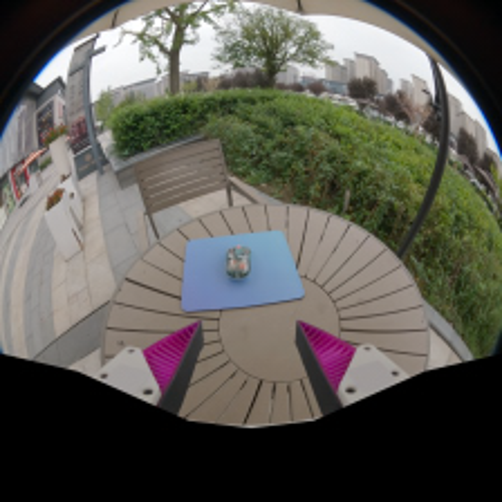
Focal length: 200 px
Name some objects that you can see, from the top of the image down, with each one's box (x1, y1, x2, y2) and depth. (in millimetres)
green hedge: [108, 90, 280, 157]; 2218 mm
brown wooden chair: [134, 139, 264, 249]; 919 mm
blue mat: [182, 231, 305, 312]; 436 mm
small glass jar: [226, 247, 251, 280]; 433 mm

